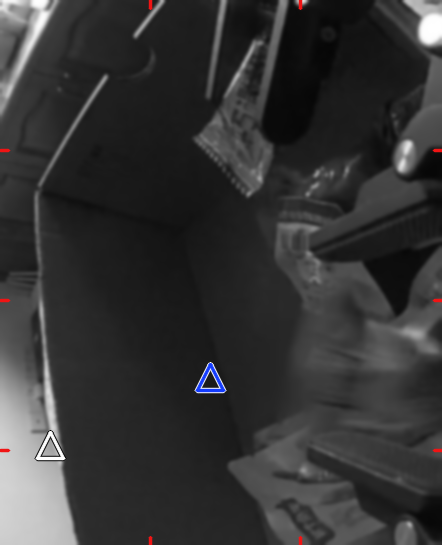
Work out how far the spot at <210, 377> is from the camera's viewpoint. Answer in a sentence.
The spot at <210, 377> lies at roughly 29.7 centimeters from the camera.
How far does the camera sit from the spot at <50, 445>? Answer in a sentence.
The image puts the spot at <50, 445> at a depth of 176.1 centimeters.
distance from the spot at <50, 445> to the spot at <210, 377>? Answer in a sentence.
The spot at <210, 377> lies at a distance from the spot at <50, 445> of about 177.9 centimeters.
